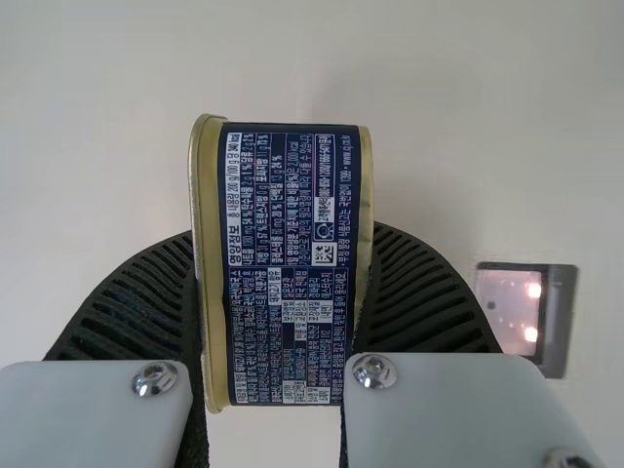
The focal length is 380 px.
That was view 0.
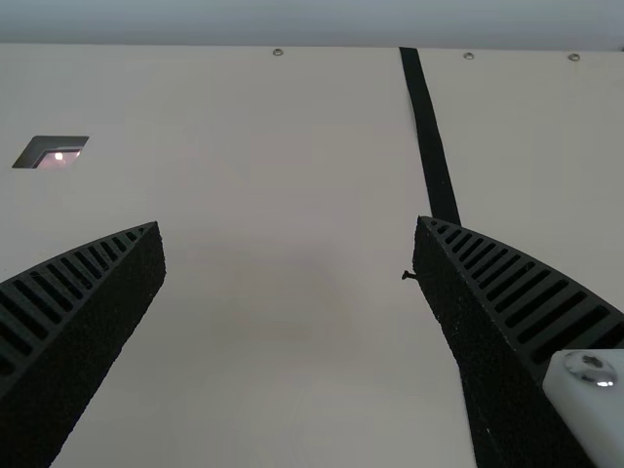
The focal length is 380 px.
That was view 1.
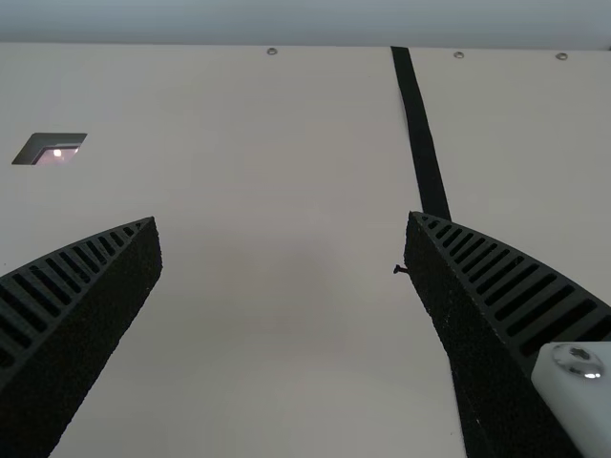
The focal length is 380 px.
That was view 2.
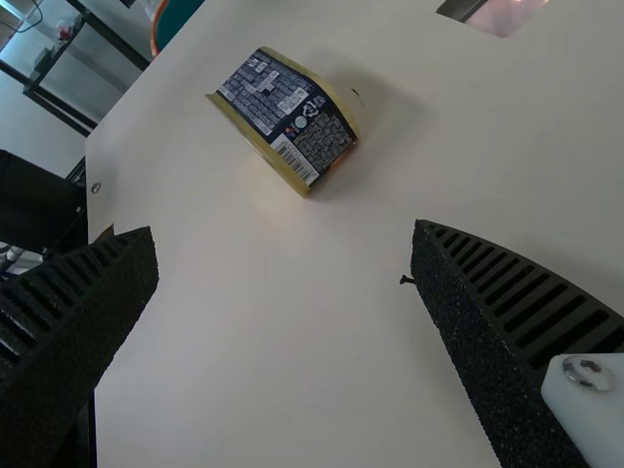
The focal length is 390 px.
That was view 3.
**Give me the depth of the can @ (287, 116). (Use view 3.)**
Around 205 mm

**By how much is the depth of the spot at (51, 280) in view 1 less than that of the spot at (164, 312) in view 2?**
203 mm

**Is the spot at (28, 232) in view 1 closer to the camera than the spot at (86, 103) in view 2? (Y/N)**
Y

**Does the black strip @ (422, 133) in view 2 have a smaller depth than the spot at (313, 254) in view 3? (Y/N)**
N

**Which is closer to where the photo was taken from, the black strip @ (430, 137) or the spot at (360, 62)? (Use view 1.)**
The black strip @ (430, 137)

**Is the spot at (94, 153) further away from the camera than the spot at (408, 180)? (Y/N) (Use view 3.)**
Y

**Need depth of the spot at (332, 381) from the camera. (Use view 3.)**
Around 184 mm

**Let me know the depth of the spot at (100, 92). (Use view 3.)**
Around 2817 mm

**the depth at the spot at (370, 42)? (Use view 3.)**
Around 275 mm

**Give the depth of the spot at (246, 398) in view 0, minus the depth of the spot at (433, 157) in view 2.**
-282 mm

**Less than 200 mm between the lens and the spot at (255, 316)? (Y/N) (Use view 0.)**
Y

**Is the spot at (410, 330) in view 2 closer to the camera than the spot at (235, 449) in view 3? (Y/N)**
N

